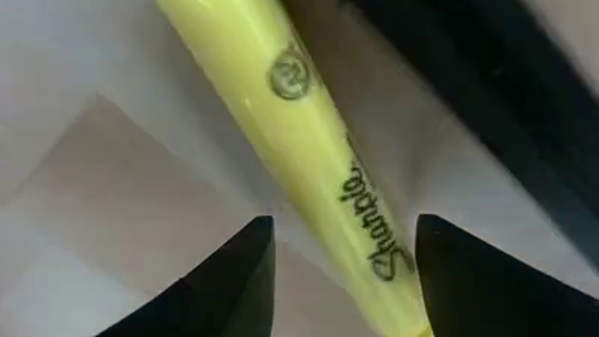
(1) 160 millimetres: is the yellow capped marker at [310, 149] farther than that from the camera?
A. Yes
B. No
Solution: B. No
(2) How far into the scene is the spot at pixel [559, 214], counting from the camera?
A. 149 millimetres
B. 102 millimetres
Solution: B. 102 millimetres
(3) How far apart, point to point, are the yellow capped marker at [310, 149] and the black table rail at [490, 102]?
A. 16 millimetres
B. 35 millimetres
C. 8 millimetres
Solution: B. 35 millimetres
